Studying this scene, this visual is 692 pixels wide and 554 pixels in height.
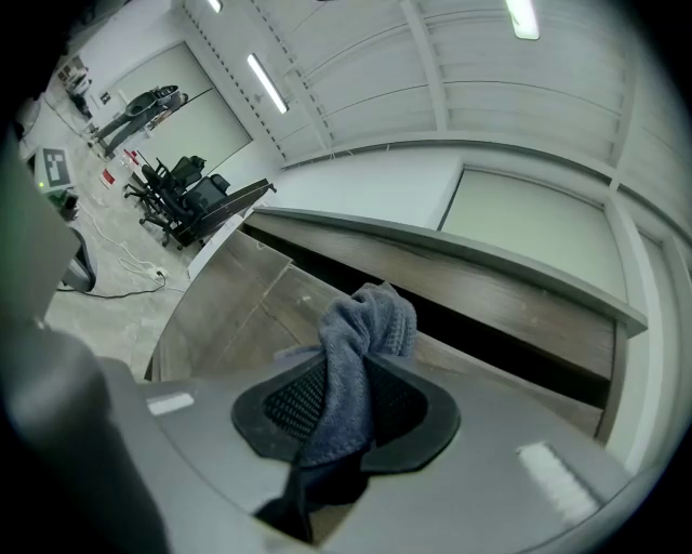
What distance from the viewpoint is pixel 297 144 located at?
2.590m

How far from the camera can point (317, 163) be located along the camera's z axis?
8.056 ft

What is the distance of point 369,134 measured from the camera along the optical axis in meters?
1.819

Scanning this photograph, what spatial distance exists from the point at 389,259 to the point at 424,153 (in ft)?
6.175

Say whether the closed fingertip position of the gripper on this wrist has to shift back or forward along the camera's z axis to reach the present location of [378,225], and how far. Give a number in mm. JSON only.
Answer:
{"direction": "forward", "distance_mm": 73}

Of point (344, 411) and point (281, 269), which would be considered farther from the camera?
point (281, 269)

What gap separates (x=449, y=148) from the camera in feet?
4.205

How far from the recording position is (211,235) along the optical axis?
2.066m

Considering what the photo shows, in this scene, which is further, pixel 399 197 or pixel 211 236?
pixel 211 236

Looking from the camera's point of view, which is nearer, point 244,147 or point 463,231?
point 463,231

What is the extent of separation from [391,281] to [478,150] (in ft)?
6.400

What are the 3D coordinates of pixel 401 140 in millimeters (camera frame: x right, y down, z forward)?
(582, -1551, 1518)

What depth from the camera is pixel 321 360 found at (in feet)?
0.293

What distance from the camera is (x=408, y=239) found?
162 millimetres

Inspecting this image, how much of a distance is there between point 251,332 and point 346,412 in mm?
152

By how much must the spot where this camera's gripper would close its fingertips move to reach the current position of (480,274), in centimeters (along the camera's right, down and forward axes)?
(11.5, -5.3, 0.8)

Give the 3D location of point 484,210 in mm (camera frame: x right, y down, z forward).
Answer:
(983, -472, 953)

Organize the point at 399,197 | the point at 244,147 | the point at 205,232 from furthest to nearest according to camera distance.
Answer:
the point at 244,147, the point at 205,232, the point at 399,197

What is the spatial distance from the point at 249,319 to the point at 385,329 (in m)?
0.184

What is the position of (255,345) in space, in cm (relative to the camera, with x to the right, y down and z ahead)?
(-11.1, 8.3, 16.5)

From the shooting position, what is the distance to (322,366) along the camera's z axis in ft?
0.296

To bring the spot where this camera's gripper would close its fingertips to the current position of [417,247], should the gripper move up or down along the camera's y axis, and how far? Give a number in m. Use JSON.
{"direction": "up", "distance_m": 0.080}

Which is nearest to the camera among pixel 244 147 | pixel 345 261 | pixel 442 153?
pixel 345 261

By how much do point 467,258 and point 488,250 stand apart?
1.9 centimetres

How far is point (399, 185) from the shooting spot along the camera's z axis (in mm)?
1179

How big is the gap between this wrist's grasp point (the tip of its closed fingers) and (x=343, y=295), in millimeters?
61

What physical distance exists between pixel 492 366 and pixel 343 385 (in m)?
0.101
